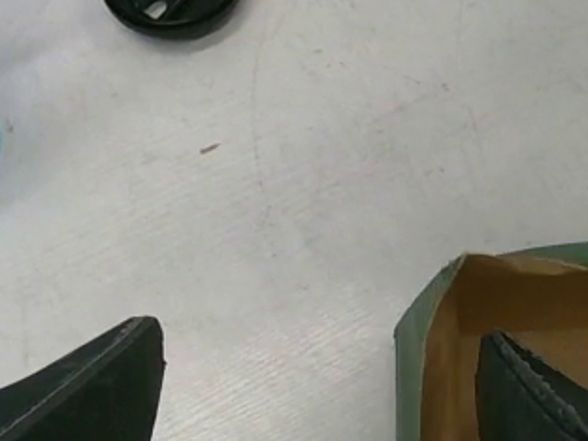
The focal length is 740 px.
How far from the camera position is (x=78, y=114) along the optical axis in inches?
18.27

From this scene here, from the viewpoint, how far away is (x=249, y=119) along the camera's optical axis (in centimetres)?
45.3

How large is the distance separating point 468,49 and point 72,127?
0.25 meters

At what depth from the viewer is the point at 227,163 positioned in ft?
1.47

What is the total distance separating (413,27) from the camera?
0.46m

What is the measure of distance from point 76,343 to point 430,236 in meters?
0.21

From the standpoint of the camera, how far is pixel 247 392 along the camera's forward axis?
0.41 m

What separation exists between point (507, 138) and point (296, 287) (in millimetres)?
153

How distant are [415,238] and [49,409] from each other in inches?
13.46

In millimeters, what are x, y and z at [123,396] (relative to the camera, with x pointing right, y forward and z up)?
(-29, 125, -30)

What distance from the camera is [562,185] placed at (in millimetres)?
425

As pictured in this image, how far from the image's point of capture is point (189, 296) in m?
0.42

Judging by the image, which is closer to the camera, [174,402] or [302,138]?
[174,402]

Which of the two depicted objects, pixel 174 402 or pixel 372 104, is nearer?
pixel 174 402

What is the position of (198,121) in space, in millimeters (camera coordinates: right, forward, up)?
(-57, 456, 59)

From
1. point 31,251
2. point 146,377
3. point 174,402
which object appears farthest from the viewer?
point 31,251

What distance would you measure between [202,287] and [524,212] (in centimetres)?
19.0

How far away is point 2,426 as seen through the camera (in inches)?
3.59

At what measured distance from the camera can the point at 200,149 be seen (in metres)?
0.45

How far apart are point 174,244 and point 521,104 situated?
0.728ft

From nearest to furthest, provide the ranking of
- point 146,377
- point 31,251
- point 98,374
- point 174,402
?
point 98,374
point 146,377
point 174,402
point 31,251

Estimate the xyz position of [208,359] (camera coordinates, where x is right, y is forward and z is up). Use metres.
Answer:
(-0.047, 0.413, -0.077)
